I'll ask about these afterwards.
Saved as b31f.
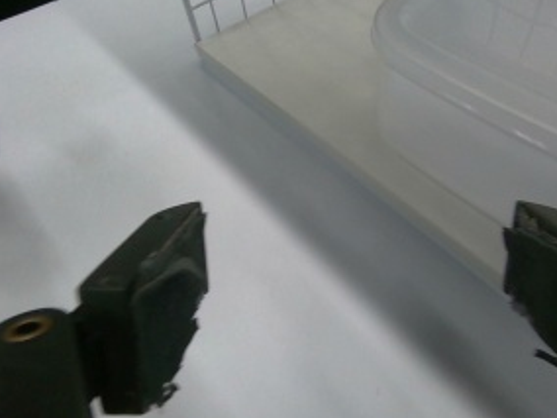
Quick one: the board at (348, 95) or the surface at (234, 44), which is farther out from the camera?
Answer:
The surface at (234, 44) is the more distant one.
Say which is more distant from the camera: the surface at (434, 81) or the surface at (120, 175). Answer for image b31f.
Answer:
The surface at (120, 175) sits farther back.
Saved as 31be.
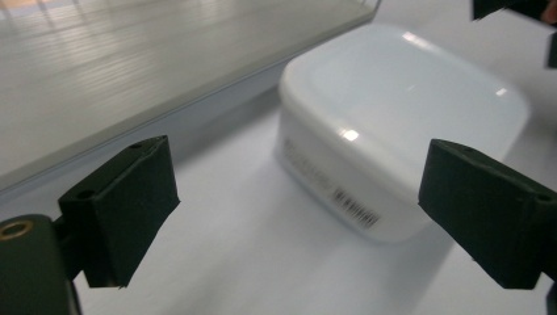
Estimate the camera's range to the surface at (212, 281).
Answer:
It's about 5.6 in away.
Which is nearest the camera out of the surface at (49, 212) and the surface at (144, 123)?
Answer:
The surface at (49, 212) is closer.
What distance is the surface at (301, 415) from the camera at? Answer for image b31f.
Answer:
6.3 in.
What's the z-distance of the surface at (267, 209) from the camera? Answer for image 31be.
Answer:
6.7 in or so.
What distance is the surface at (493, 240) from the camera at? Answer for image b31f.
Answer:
About 6.9 in.
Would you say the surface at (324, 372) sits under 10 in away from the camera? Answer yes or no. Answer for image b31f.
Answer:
yes
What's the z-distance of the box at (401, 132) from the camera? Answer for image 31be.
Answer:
About 6.7 in from the camera.
